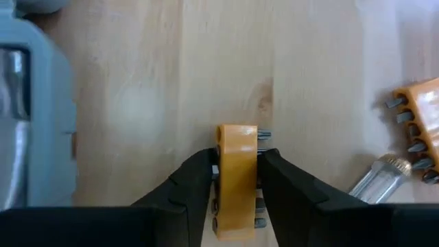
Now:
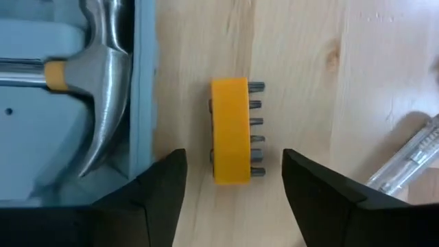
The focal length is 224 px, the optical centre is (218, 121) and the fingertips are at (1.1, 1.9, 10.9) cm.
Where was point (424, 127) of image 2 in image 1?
[370, 170]
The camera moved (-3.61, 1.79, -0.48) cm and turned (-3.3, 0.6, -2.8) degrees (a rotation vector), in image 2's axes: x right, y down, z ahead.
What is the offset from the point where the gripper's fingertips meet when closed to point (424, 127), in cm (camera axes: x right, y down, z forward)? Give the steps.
In image 1: (370, 170)
Lens distortion: small
Without the rotation = (370, 170) rotated by (3.3, -0.6, 2.8) degrees = (363, 163)
Disparity in x = 363 - 424 = -61 px
Pixels from centre = 363 - 218 = 145 px
Depth = (focal length * move right - pixels from centre * move ahead) / disparity = (224 * (-3.61) - 145 * (-0.48)) / (-61) = (-808.64 - (-69.6)) / (-61) = -739.04 / (-61) = 12.1 cm
Right of the camera ~ 11.3 cm
Down from the camera ~ 0.3 cm
From the fingertips = (right, down, depth) - fingertips = (11.3, 0.3, 12.1) - (1.1, 1.9, 10.9) = (10.2, -1.6, 1.2) cm
Would the fingertips close on that exact spot? no
